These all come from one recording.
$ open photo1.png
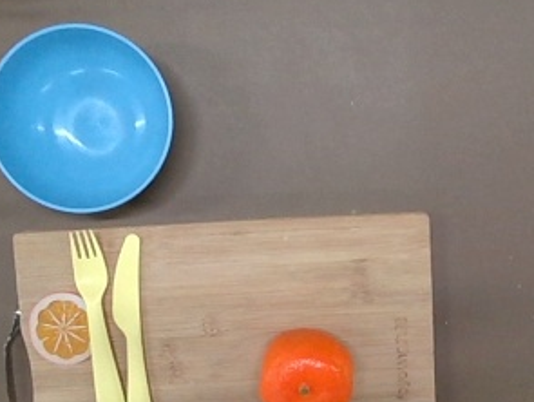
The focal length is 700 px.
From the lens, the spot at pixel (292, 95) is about 0.57 meters away.
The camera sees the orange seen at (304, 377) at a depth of 0.50 meters.
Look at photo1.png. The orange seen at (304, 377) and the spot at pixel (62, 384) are 0.20 meters apart.
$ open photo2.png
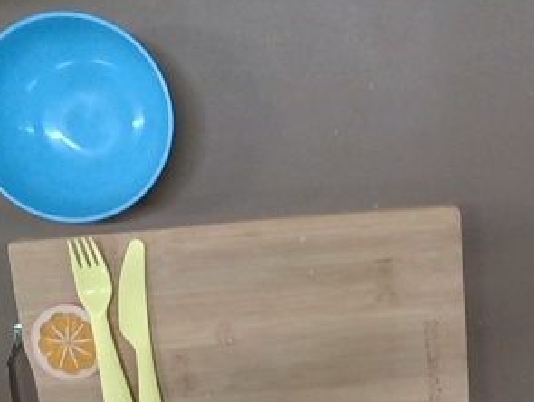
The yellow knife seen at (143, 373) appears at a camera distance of 0.52 meters.
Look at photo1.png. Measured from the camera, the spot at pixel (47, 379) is 0.57 meters away.
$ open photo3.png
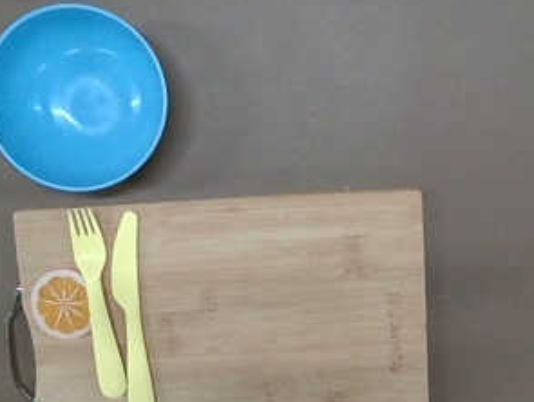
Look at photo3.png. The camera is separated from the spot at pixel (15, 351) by 0.60 meters.
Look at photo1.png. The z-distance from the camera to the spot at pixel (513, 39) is 0.56 meters.
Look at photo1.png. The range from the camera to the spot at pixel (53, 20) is 0.57 meters.
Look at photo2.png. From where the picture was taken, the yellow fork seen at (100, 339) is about 0.52 meters away.
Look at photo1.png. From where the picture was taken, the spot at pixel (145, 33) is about 0.57 meters away.
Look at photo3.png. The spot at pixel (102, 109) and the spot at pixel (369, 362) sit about 0.30 meters from each other.
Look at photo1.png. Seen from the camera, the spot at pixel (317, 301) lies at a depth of 0.56 meters.
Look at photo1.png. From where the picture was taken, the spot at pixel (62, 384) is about 0.57 meters away.
